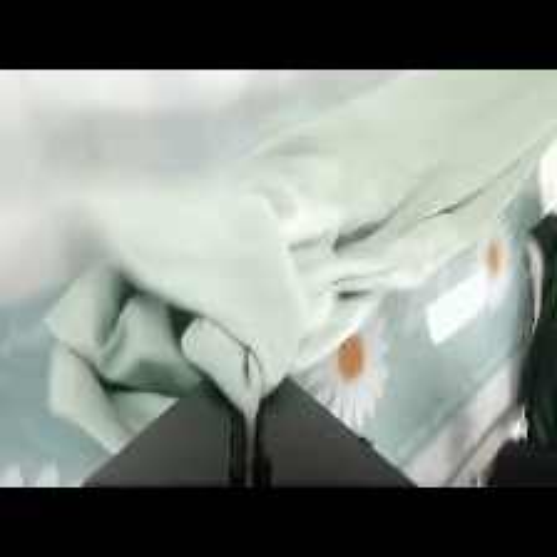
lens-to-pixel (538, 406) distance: 74.6 centimeters
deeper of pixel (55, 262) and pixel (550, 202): pixel (550, 202)
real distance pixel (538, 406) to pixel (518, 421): 3.1 centimeters
